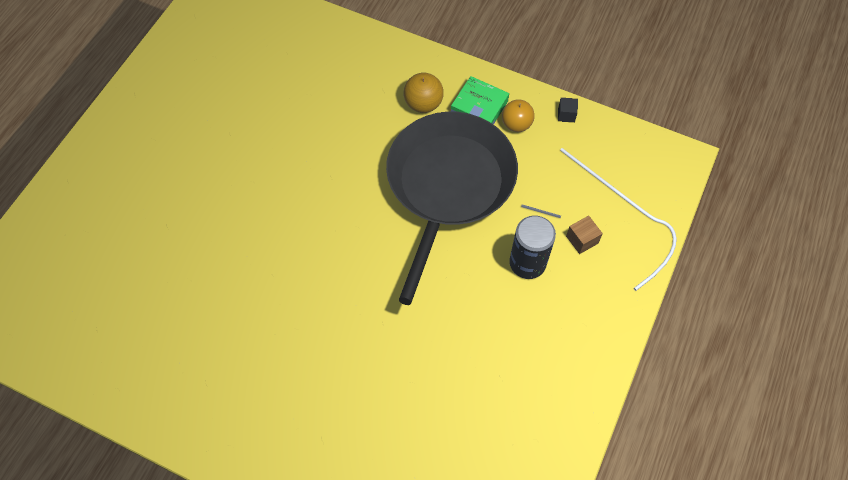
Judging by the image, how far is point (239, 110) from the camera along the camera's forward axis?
5.328ft

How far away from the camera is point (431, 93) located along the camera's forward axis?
5.134 feet

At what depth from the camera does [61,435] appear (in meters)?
1.977

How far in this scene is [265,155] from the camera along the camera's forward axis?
5.179ft

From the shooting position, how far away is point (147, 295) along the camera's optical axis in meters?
1.452

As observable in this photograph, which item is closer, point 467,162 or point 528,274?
point 528,274

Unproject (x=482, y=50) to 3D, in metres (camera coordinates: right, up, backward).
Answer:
(0.174, 0.565, -2.482)

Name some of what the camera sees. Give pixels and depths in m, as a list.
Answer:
- pan [449,176]: 1.553 m

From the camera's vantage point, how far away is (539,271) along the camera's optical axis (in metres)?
1.440

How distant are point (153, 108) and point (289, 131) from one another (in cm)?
27.5

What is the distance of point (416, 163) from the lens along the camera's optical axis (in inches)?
61.64

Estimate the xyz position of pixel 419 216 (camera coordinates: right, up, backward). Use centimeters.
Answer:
(-0.8, 4.1, -147.0)

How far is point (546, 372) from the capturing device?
1.390 metres

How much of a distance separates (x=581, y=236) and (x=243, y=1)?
2.851 feet

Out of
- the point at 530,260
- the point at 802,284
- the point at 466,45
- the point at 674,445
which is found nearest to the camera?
the point at 530,260

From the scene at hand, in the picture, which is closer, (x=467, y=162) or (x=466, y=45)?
(x=467, y=162)

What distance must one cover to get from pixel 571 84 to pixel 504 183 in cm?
99.9

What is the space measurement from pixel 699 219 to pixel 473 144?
92.1cm
